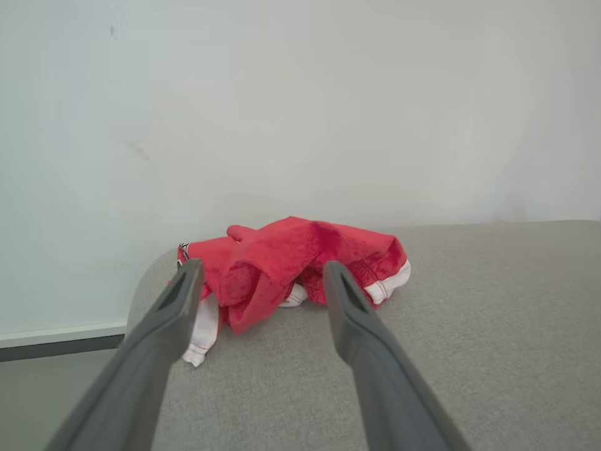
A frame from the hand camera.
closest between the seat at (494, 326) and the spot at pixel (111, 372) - The spot at pixel (111, 372)
